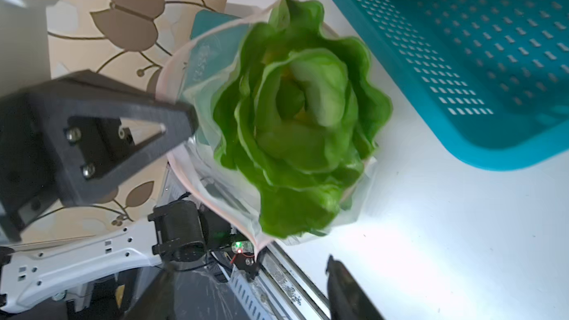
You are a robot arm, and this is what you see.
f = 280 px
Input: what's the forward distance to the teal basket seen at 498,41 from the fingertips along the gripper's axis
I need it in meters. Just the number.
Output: 0.204
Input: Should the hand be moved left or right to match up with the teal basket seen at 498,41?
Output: right
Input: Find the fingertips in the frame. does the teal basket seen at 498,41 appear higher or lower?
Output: higher
